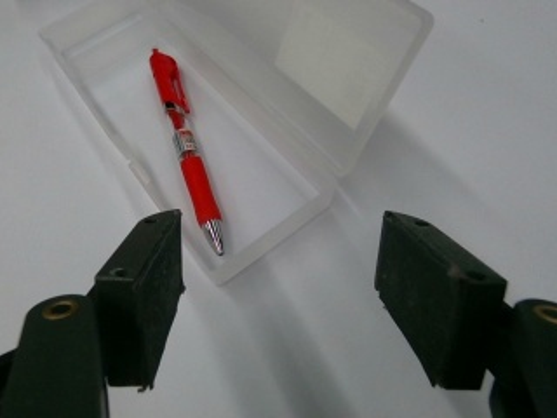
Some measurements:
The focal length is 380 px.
1. From the camera, how far is the spot at pixel <282, 291>? In cm, please. Just the number.
17.0
2. Tell me the distance from the camera to the spot at pixel <350, 316>. In cm, please. Just the number.
16.4
3. Give me the range from the camera to the spot at pixel <517, 235>. In cm, please. Just the number.
17.8
4. In this image, which is closer: the spot at pixel <91, 187> or the spot at pixel <18, 40>?
spot at pixel <91, 187>
5. What is the Euclidean distance between the spot at pixel <282, 291> and the spot at pixel <91, 187>? In cm, please. Just the number.
12.0
